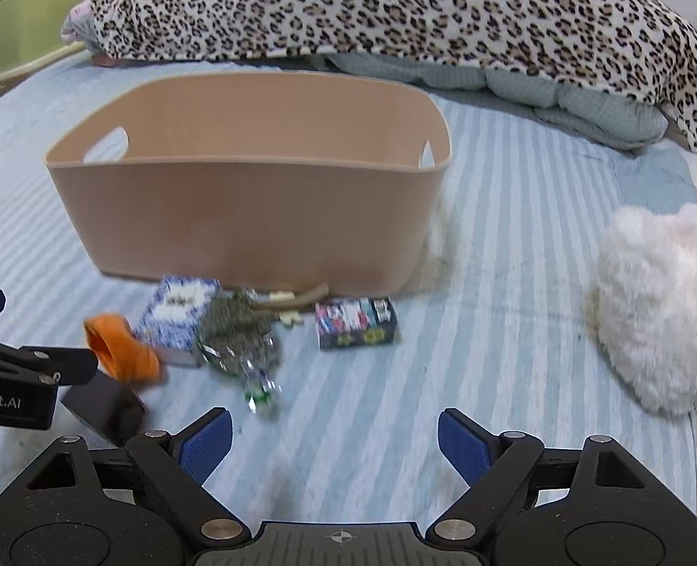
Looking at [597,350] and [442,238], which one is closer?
[597,350]

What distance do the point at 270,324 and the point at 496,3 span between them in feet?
2.11

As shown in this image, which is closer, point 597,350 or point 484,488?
point 484,488

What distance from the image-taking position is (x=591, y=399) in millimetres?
244

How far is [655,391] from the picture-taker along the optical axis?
0.22 meters

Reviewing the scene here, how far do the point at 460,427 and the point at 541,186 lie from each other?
0.43 meters

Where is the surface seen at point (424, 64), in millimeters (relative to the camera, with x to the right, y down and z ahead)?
(142, -412, 651)

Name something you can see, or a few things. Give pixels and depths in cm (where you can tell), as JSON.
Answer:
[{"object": "leopard-print blanket", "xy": [396, 5], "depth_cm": 56.2}, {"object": "green storage box", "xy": [31, 21]}, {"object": "white fluffy plush", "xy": [677, 296], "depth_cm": 20.9}, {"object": "tan plastic bin", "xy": [248, 217], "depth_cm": 23.6}, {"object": "small colourful printed pack", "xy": [356, 322], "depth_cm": 25.0}, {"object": "pale green quilt", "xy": [571, 95], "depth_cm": 59.0}]

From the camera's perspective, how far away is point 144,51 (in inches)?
28.43

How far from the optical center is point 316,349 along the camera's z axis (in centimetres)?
26.1

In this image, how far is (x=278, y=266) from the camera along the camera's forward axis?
0.27 m

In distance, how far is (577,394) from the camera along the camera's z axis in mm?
247

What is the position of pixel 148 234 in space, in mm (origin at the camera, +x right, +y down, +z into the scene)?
(-139, -37, 250)

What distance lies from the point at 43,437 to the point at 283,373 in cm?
17.7

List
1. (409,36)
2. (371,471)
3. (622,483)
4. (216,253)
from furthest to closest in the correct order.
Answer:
(409,36) → (216,253) → (371,471) → (622,483)

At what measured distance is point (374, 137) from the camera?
38.7cm

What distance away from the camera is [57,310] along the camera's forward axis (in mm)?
264

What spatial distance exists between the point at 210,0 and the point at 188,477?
89.3 cm
